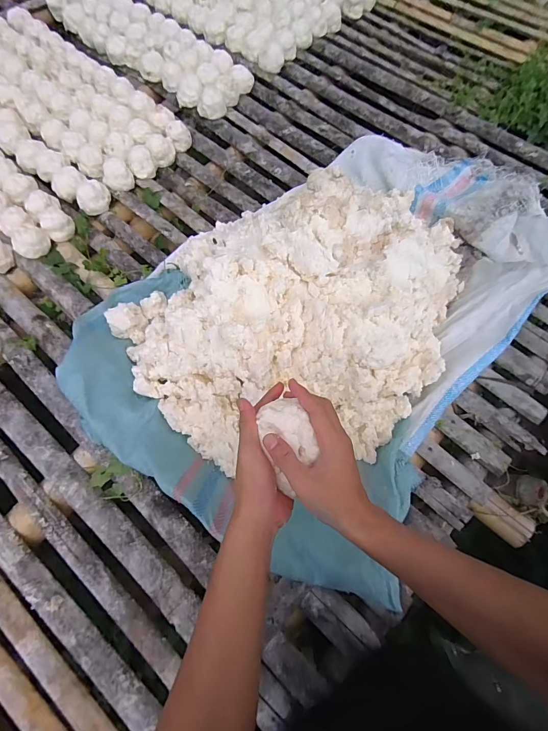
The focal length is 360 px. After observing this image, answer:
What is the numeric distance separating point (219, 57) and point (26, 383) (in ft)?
3.242

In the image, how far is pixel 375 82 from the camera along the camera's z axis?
0.998 meters

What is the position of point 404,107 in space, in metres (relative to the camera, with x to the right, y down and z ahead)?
(0.351, -0.694, 0.959)

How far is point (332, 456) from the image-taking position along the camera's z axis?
36.9 cm

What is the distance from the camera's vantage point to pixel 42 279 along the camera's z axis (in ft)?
2.556

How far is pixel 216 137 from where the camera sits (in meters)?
0.946

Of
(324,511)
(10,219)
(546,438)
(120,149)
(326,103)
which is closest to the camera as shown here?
(324,511)

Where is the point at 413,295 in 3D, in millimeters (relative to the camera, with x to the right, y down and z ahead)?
(252, -127, 644)

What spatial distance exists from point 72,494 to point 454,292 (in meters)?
0.805

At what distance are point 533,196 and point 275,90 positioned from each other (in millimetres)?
726

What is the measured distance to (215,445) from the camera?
606 mm

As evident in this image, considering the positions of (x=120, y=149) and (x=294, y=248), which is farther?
(x=120, y=149)

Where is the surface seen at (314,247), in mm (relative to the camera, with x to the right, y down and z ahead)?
(72, -212, 640)

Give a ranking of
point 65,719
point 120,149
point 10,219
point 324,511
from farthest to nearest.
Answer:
point 120,149, point 10,219, point 65,719, point 324,511

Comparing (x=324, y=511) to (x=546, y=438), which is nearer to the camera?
(x=324, y=511)

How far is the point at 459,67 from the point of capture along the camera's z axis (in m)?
1.001

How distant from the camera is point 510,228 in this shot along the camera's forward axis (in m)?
0.736

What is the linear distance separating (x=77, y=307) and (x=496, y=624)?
2.710 ft

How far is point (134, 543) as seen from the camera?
1.946 feet

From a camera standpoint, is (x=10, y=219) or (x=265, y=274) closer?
(x=265, y=274)

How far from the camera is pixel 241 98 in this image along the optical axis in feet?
3.254

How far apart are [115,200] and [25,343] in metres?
0.400

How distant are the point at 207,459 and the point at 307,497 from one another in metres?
0.293
